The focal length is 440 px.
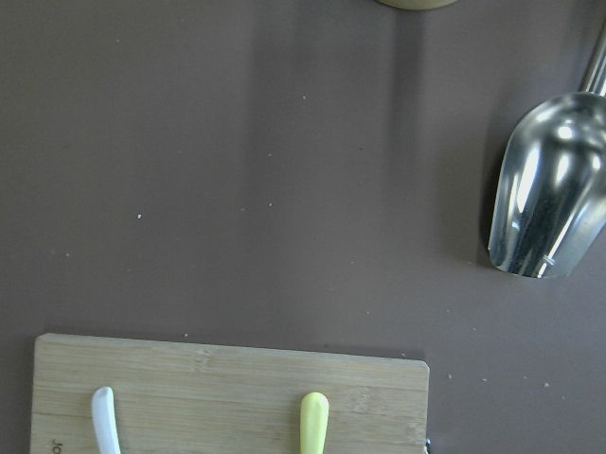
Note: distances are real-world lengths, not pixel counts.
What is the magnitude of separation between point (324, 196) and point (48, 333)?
26.7 cm

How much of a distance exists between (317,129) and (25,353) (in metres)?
0.322

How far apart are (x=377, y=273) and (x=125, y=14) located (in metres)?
0.312

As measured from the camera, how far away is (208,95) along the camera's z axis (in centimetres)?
37.6

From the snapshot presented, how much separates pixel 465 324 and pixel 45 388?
35.6 cm

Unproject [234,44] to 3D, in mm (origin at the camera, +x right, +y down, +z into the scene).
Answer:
(-60, -155, 375)

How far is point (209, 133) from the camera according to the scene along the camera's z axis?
37.6 cm

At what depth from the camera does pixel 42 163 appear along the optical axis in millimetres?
381

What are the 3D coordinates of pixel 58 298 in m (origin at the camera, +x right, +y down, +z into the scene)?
(-0.215, 0.064, 0.382)

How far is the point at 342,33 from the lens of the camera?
0.372m

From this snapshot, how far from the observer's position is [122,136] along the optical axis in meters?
0.379

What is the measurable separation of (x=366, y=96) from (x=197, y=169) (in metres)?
0.158

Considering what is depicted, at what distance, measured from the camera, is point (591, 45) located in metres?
0.366

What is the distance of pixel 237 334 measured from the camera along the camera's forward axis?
14.81 inches

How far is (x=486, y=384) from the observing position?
36.9 cm

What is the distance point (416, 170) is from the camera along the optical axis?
1.216 ft

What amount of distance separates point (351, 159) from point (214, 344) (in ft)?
0.649

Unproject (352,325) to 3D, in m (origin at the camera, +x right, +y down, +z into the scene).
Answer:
(0.041, 0.086, 0.373)
